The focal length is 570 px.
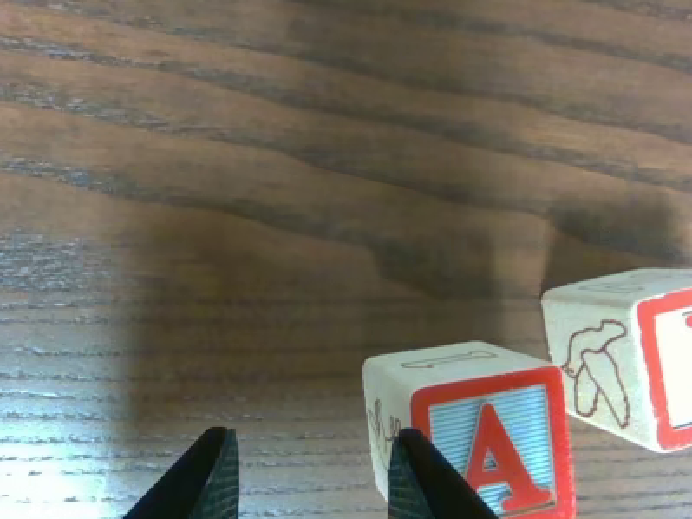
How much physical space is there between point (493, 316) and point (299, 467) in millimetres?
56

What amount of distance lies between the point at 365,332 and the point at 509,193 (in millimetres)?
47

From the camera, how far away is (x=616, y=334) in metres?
0.112

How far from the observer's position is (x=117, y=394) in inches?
4.42

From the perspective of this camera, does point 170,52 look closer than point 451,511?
No

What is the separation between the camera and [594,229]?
0.140 meters

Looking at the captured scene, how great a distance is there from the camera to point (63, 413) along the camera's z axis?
0.360 ft

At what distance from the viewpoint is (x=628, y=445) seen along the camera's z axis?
14.3 cm

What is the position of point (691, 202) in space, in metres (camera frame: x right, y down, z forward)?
(0.087, -0.014, 0.147)

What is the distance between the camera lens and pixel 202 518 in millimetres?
69

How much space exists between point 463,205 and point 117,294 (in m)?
0.078

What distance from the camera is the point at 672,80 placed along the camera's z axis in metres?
0.145

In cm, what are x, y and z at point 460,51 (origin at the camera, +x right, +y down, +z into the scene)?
(2.6, -4.8, 13.1)

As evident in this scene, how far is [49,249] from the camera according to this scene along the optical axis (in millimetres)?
109

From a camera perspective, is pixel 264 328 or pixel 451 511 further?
pixel 264 328

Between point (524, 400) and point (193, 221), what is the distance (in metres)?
0.072

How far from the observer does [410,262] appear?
0.420ft

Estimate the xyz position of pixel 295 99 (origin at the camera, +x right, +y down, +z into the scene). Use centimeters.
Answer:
(-1.1, -3.4, 12.1)

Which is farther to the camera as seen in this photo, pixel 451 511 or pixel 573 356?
pixel 573 356

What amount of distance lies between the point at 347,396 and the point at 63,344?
6.0 centimetres

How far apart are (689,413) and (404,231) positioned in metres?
0.065
